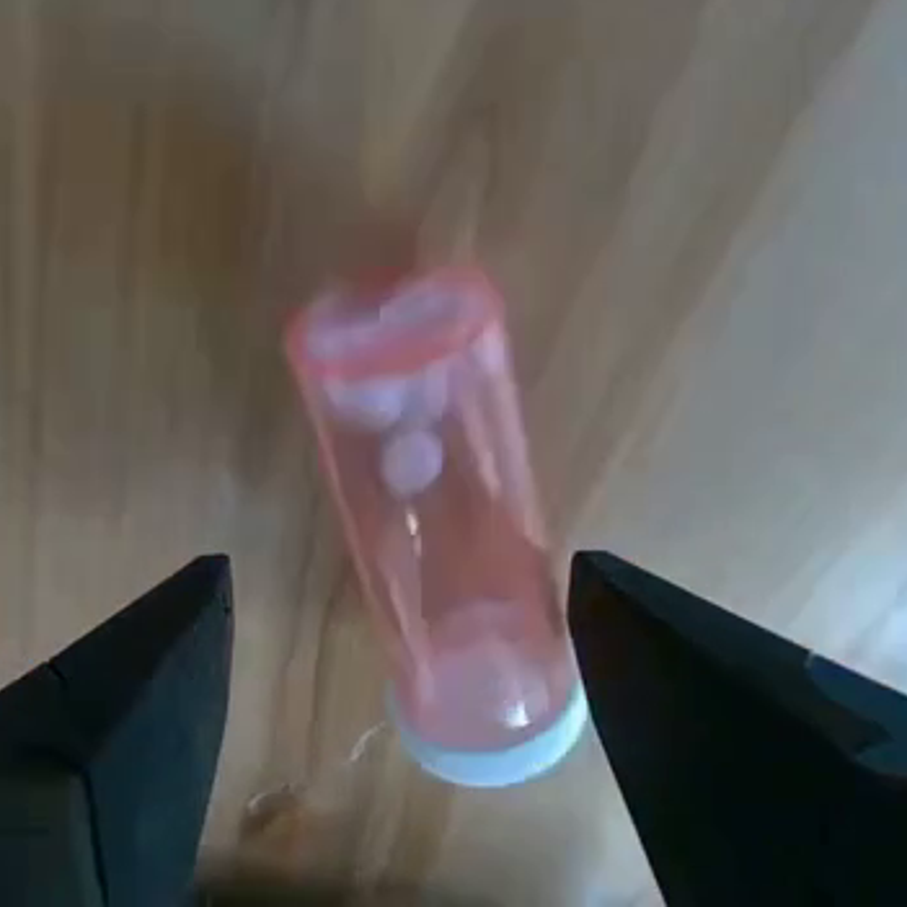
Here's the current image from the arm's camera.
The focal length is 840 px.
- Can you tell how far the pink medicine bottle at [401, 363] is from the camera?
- approx. 10 centimetres
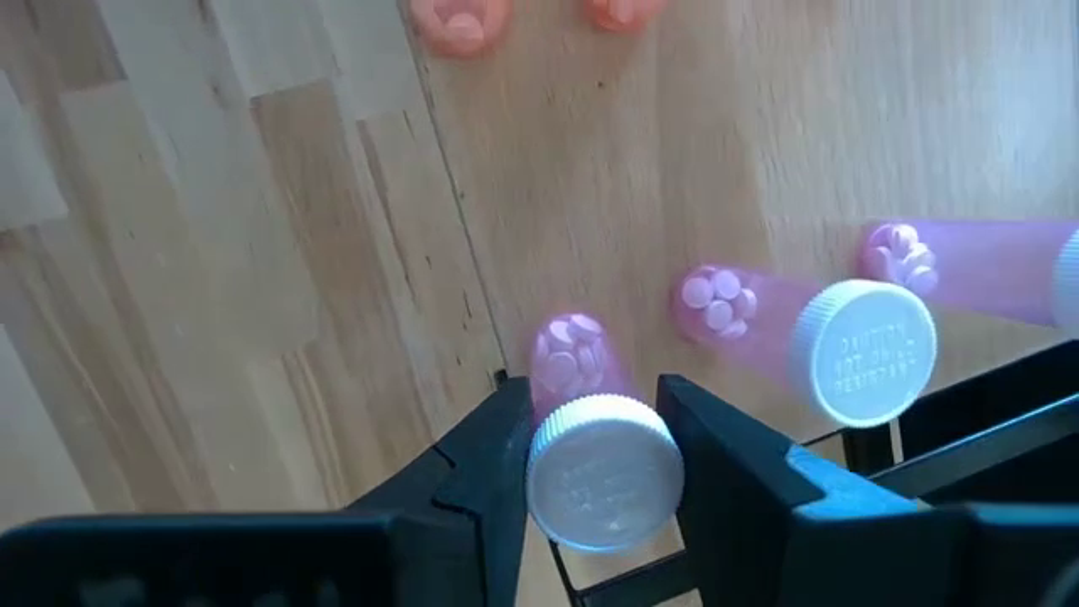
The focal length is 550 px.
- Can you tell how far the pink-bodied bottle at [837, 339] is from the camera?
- approx. 9 centimetres
